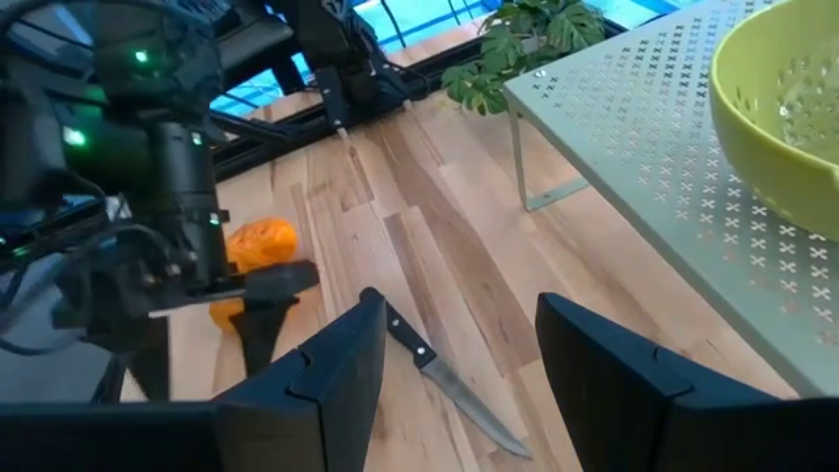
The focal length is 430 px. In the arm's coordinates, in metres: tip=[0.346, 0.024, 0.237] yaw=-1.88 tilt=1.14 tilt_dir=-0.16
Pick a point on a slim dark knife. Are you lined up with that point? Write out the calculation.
Slim dark knife: pixel (439, 367)
Spot straight below the gripper: below the image
Offset right in the image: about -0.074 m
Offset up in the image: about 0.104 m
Image right, in the arm's axes = (cos(yaw), sin(yaw)) = (cos(-1.88), sin(-1.88)) = (-0.304, -0.953)
Image up, in the arm's axes = (-sin(yaw), cos(yaw)) = (0.953, -0.304)
Move = offset right * image right + offset up * image up = -0.074 * (-0.304, -0.953) + 0.104 * (0.953, -0.304) = (0.122, 0.039) m
Target = tip + move = (0.346, 0.024) + (0.122, 0.039) = (0.468, 0.063) m
Length of the move = sqrt(0.122^2 + 0.039^2) = 0.128 m
Lined up (within 0.02 m)? 0.128 >= 0.02, so no
